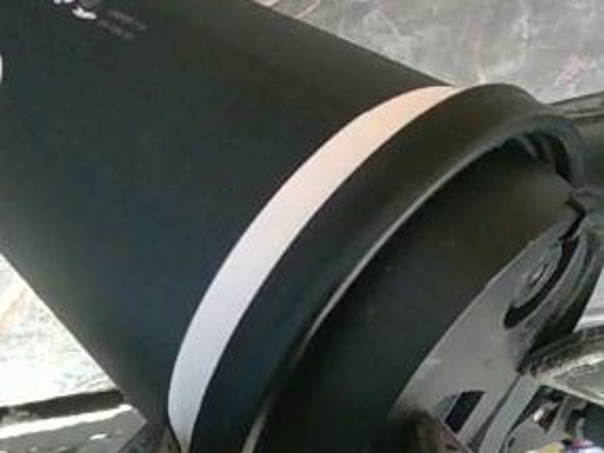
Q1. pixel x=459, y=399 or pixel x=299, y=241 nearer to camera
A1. Pixel x=299, y=241.

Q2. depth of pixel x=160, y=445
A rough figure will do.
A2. 13 cm.

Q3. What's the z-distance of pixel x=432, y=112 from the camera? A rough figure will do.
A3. 12 cm.

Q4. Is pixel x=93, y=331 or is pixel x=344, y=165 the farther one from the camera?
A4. Pixel x=93, y=331.

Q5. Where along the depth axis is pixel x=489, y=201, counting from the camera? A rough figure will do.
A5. 12 cm.

